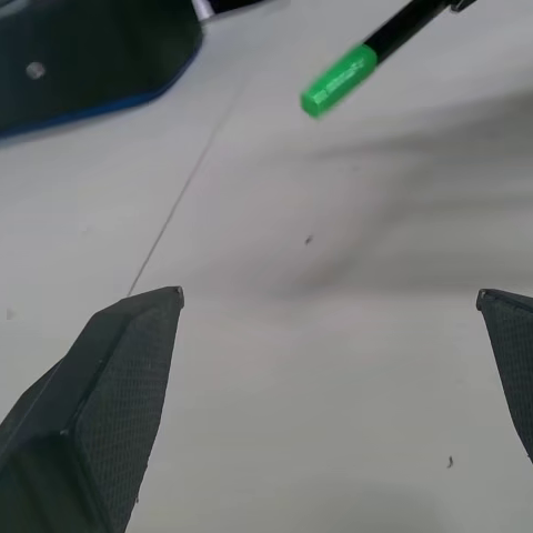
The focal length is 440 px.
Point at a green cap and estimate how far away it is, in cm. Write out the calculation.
Position in the image: (353, 69)
Edge pixels: (329, 68), (349, 92)
Size in pixels = √((349 - 329)² + (92 - 68)²) = 31 px
Real size ≈ 1.1 cm
Distance = focal length × real size / size in pixels = 440 × 1.1 / 31 = 15.6 cm
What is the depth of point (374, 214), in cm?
22.8
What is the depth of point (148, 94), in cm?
44.9
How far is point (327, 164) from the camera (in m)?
0.273
